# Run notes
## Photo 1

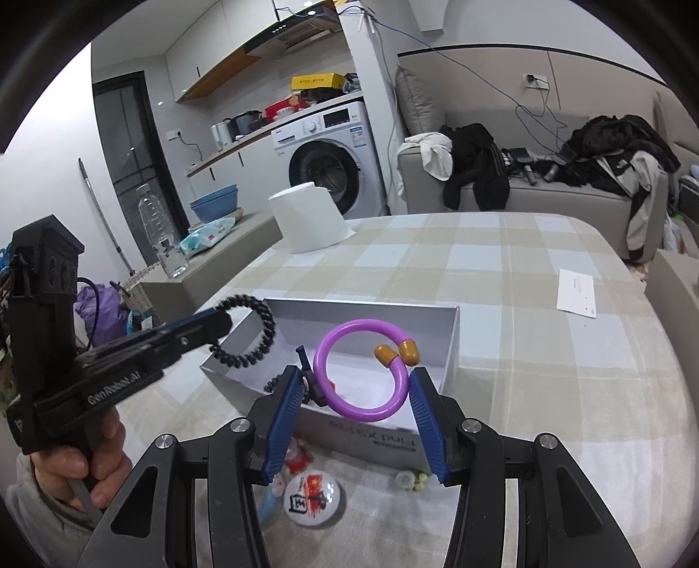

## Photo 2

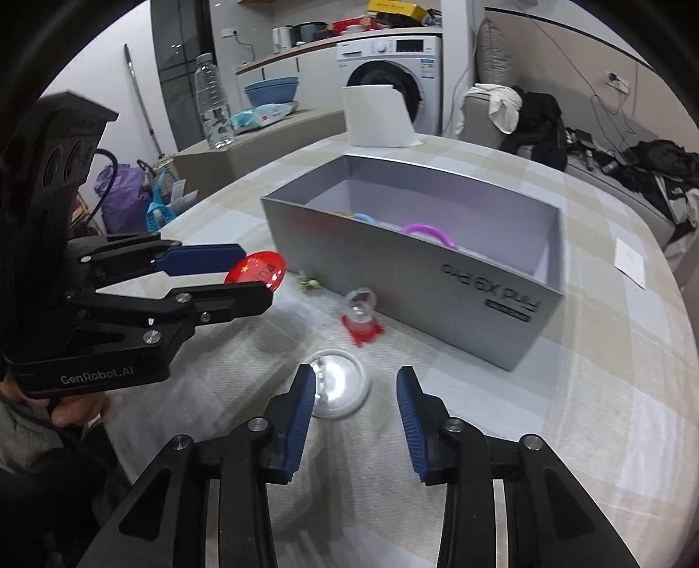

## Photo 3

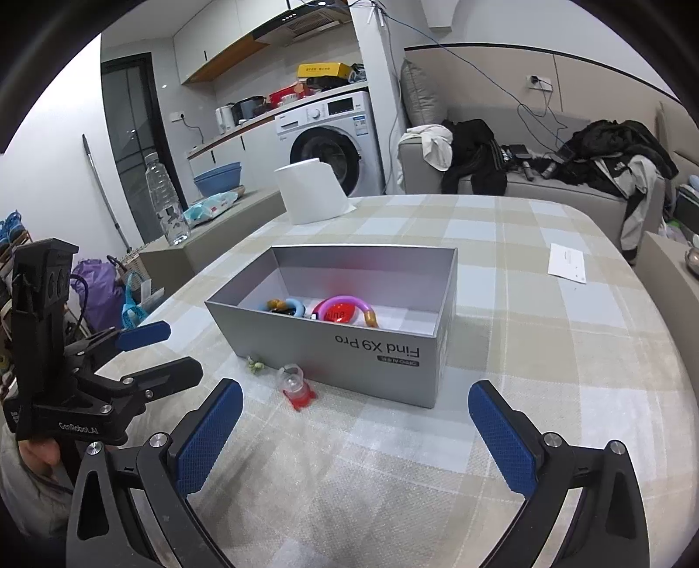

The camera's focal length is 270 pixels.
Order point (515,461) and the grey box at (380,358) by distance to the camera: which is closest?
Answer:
point (515,461)
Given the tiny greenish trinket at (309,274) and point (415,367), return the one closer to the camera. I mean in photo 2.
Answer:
point (415,367)
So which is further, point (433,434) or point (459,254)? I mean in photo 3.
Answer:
point (459,254)
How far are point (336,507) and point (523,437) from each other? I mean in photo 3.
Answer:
about 4.2 inches
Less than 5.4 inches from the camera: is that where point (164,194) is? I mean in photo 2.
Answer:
no
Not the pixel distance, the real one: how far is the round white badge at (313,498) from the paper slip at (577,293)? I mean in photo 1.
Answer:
about 12.8 inches
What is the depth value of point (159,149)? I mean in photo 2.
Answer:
about 37.9 inches
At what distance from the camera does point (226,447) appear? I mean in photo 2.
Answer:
about 2.5 inches
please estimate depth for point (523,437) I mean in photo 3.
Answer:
about 2.6 inches
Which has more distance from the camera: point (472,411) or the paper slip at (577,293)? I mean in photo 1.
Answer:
the paper slip at (577,293)
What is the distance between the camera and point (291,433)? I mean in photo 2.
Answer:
about 2.9 inches
